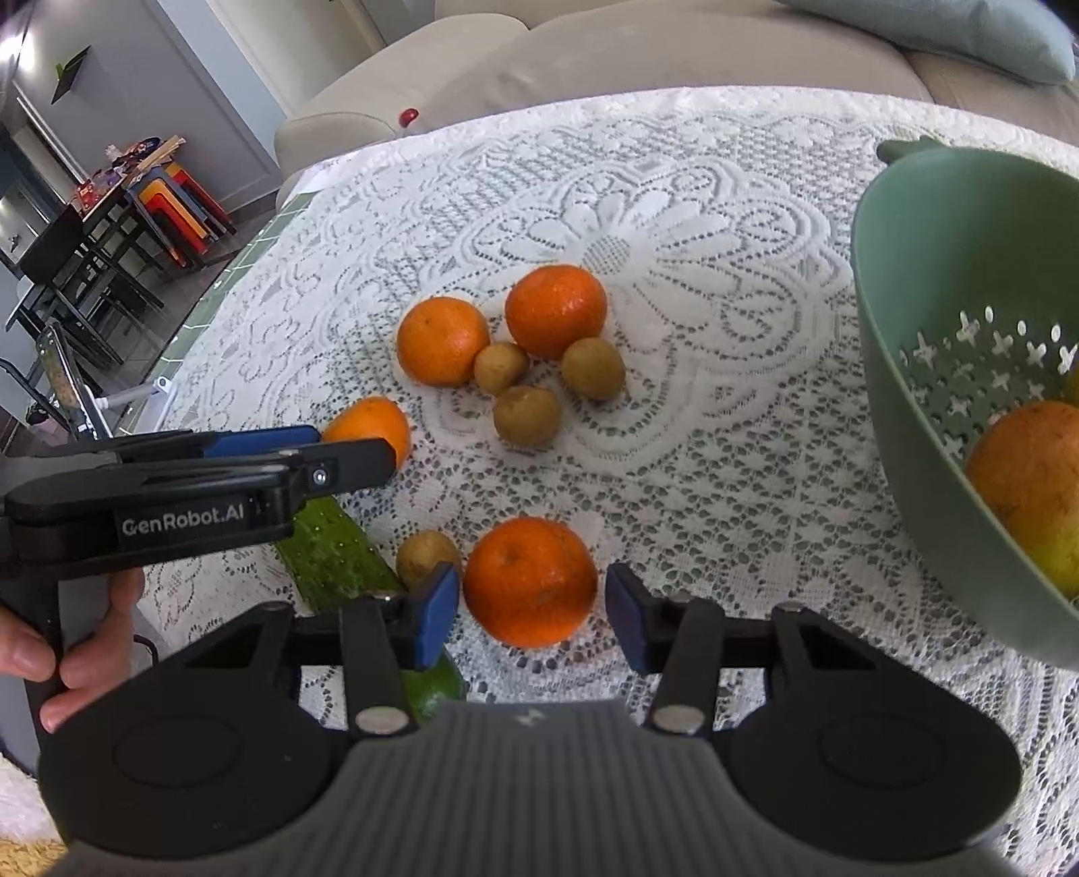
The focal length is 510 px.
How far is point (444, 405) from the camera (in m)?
0.25
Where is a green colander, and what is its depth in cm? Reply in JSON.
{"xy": [953, 293], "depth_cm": 15.1}
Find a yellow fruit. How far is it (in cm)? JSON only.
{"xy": [500, 363], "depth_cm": 22.4}
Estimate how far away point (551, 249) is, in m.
0.29
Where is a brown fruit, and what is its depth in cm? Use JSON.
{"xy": [526, 412], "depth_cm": 20.2}
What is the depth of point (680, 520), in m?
0.18
